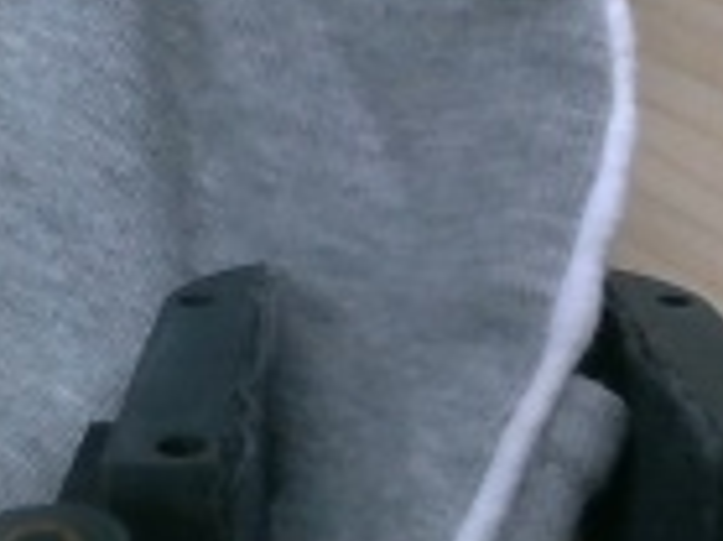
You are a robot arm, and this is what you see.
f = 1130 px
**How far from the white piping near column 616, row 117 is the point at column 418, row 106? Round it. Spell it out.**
Two centimetres.

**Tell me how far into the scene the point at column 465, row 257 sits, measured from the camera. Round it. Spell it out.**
Ten centimetres.

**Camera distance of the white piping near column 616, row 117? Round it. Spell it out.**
Ten centimetres.

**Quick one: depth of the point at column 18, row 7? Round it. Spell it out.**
Eleven centimetres.

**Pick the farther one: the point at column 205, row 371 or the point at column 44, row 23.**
The point at column 44, row 23.

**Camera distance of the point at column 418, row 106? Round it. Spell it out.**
Eleven centimetres.

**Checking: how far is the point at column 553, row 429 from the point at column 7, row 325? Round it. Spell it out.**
Five centimetres.

